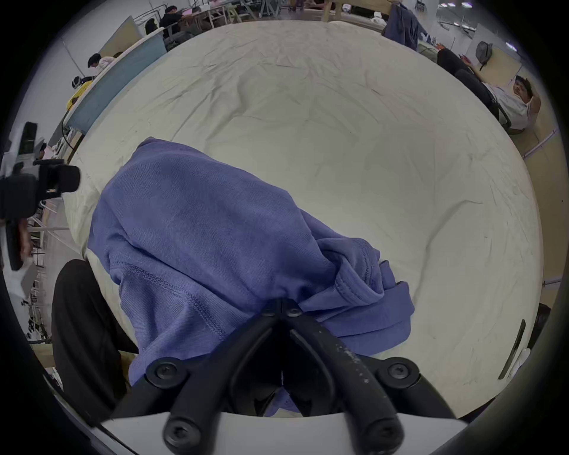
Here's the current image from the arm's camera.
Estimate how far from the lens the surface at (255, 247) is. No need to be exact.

10 cm

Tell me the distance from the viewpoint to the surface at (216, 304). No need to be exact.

10 cm

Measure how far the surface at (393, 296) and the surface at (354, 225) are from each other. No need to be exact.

6 cm

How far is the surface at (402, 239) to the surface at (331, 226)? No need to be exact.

6 cm

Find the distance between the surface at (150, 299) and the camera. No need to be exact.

9 cm

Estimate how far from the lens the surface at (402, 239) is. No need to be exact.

12 cm

